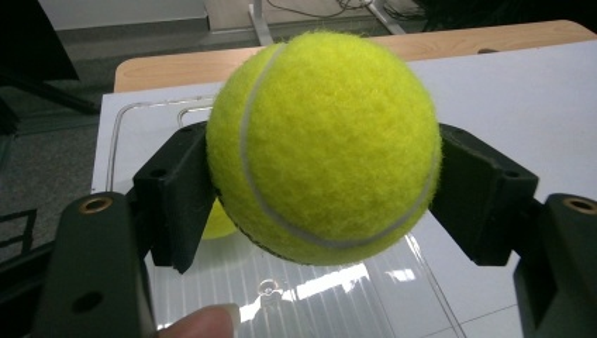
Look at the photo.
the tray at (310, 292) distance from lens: 22 cm
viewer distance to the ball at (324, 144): 7 cm
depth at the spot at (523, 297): 7 cm
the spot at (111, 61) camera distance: 145 cm
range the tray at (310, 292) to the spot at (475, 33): 54 cm
